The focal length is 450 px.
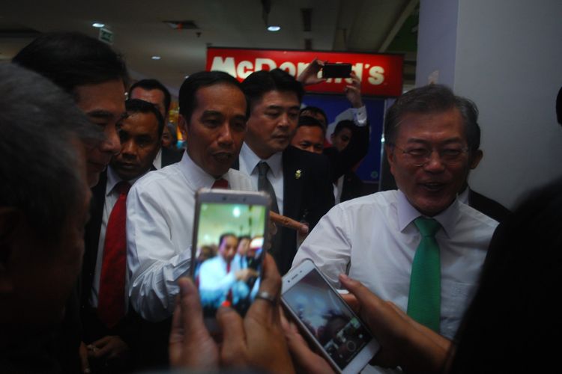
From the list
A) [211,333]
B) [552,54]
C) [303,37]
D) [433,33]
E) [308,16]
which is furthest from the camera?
[303,37]

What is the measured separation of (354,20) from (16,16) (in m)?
5.28

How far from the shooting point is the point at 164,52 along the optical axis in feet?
30.3

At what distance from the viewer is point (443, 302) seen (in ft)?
4.66

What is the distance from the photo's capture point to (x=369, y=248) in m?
1.52

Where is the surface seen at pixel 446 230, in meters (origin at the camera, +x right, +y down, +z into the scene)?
(0.56, 0.15, 1.51)

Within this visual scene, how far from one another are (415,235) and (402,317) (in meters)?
0.49

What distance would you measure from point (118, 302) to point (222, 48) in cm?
317

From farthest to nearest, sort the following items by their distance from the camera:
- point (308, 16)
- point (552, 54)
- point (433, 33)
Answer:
1. point (308, 16)
2. point (433, 33)
3. point (552, 54)

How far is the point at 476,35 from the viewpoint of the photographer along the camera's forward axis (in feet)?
7.30

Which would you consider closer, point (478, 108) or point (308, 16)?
point (478, 108)

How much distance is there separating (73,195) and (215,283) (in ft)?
0.92

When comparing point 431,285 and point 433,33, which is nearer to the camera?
point 431,285

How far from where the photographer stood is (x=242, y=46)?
27.9ft

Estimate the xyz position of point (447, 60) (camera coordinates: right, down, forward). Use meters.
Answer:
(0.87, -0.66, 2.35)

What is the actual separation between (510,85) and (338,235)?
1334mm

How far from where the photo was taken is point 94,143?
0.90m

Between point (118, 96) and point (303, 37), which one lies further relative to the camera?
point (303, 37)

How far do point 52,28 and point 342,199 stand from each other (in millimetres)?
6683

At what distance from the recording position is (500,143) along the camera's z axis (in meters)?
2.24

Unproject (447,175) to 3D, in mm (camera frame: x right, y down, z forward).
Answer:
(556, -39, 1501)

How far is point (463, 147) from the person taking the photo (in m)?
1.50

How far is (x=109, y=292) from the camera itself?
1.63 meters
